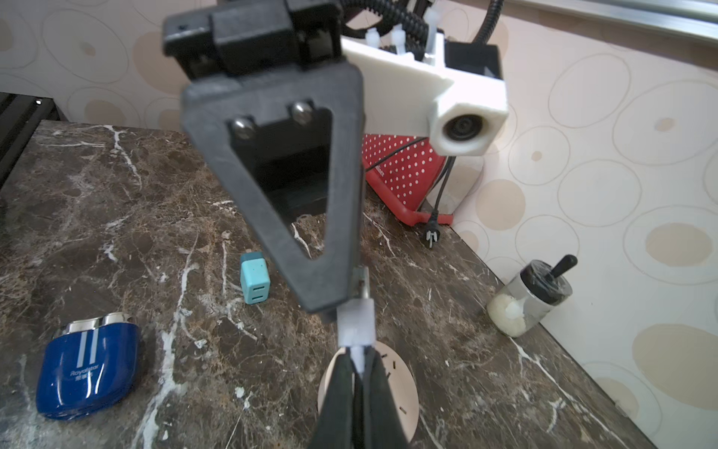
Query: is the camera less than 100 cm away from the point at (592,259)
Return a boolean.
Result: true
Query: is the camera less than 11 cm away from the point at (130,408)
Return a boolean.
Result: false
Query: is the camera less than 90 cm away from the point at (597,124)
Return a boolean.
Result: true
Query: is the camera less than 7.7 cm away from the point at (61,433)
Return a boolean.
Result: false
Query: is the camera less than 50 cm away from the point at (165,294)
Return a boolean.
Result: true
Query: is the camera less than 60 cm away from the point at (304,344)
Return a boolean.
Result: true
